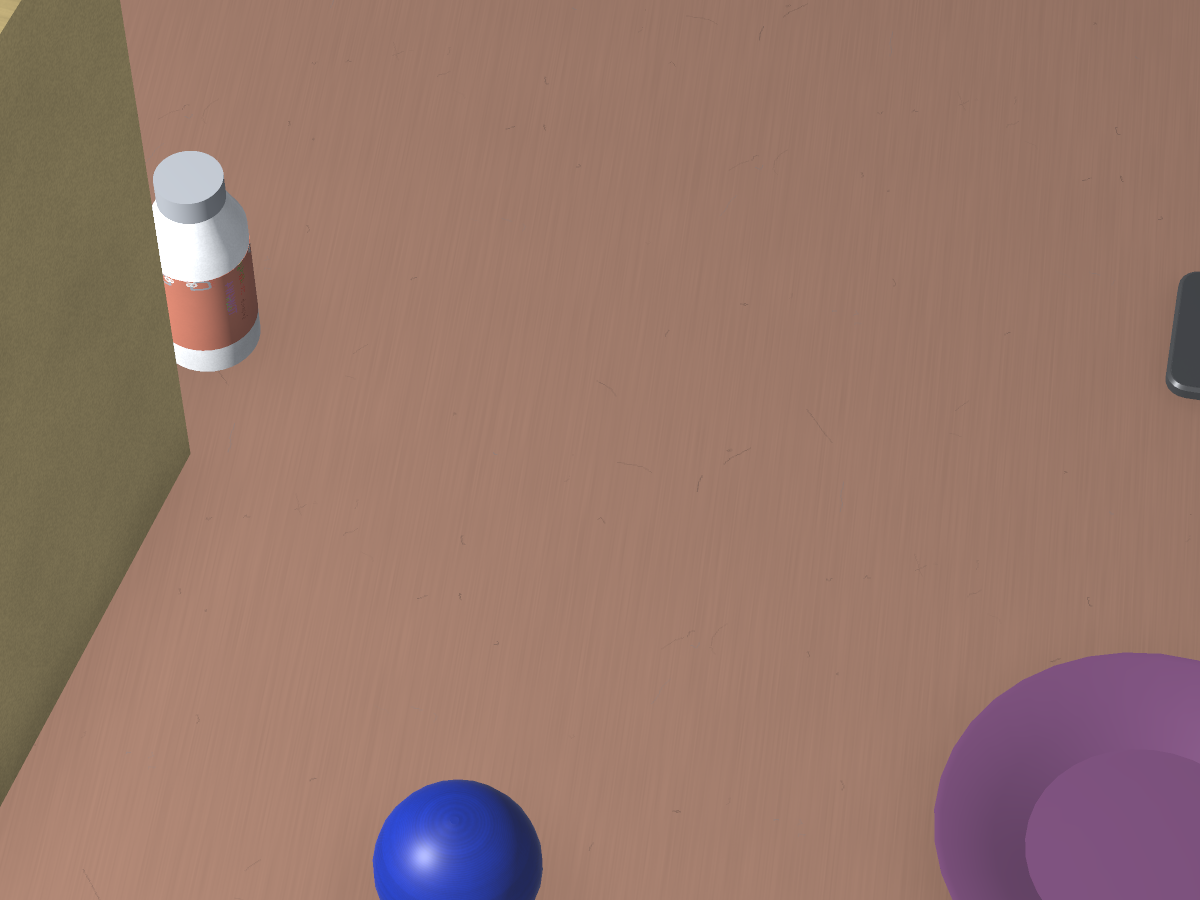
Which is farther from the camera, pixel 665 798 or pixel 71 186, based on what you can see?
pixel 665 798

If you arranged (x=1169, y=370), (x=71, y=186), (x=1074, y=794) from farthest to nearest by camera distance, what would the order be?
(x=1169, y=370) → (x=1074, y=794) → (x=71, y=186)

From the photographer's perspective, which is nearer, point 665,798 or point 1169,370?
point 665,798

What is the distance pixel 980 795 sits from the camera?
5.039 ft

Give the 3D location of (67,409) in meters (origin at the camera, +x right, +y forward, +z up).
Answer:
(-0.210, 1.499, 0.016)

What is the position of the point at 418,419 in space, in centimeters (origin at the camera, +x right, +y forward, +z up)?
(-8.0, 167.0, 1.3)

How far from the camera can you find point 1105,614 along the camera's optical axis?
63.17 inches

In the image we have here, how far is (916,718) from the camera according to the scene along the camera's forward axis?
1.574 metres

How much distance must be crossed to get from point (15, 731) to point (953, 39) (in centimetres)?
57.1

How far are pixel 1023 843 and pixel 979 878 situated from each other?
0.031 metres

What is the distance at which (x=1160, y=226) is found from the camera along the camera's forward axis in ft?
5.686

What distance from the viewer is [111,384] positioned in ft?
5.051

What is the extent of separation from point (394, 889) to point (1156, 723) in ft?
1.067

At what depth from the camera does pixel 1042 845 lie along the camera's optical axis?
1.532 metres

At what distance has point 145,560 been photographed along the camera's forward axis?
1.625 meters

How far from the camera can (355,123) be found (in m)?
1.775

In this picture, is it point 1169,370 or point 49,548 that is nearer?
point 49,548

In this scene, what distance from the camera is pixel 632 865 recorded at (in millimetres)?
1533

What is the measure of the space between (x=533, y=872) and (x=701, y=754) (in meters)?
0.115

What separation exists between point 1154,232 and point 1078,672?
258mm

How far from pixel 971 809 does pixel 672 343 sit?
0.278 metres

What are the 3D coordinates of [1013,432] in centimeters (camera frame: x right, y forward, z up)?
(18.1, 166.3, 0.8)

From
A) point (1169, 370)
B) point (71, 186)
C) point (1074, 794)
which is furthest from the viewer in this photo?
point (1169, 370)
